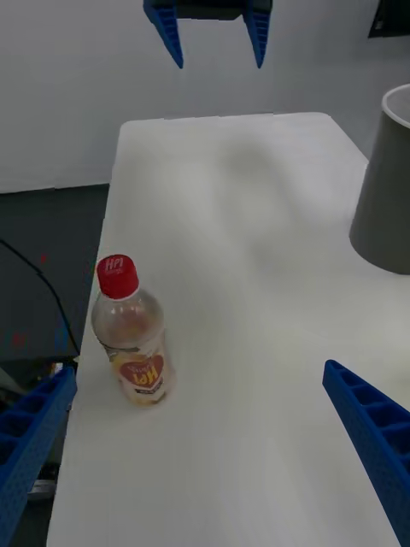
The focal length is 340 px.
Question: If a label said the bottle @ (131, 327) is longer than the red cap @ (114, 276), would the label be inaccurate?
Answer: No.

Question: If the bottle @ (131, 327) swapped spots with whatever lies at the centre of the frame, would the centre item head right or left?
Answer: Left.

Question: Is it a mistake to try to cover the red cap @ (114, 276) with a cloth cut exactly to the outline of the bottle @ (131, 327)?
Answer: No.

